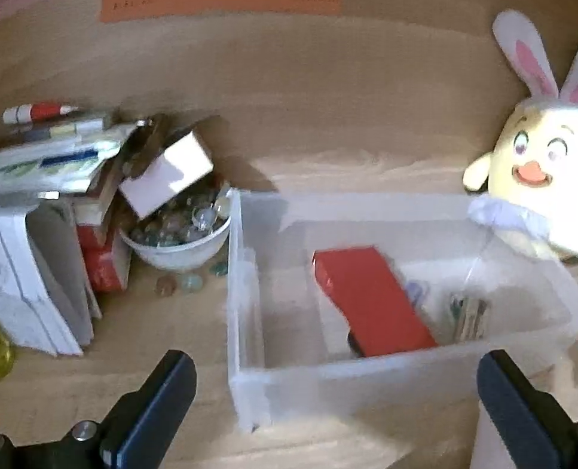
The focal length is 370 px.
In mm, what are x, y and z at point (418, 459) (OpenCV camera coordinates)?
(80, 147, 196)

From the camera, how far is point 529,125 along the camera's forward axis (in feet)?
1.002

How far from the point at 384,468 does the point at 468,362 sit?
0.087 metres

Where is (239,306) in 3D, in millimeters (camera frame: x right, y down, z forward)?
(-28, 40, 202)

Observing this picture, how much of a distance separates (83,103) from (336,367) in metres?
0.305

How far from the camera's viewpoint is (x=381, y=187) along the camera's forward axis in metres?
0.411

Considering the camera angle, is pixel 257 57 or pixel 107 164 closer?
pixel 107 164

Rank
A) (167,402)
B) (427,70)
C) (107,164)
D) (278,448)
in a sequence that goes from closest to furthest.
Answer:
(167,402) → (278,448) → (107,164) → (427,70)

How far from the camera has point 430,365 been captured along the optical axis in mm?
183

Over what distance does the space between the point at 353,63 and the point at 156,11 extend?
0.613 feet

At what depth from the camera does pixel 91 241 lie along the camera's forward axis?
0.829 feet

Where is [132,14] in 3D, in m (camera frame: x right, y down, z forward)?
(-0.138, -0.185, 0.250)

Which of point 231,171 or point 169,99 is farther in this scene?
point 231,171

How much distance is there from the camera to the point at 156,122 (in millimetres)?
270

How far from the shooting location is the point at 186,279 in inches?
12.19

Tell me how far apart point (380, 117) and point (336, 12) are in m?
0.120

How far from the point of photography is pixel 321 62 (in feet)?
1.027

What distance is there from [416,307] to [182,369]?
24.8 centimetres

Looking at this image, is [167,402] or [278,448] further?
[278,448]

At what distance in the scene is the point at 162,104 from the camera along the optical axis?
307mm

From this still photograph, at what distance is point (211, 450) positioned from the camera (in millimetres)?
202

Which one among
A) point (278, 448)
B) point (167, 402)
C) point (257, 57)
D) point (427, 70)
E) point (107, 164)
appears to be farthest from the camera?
point (427, 70)

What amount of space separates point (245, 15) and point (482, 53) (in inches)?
9.77
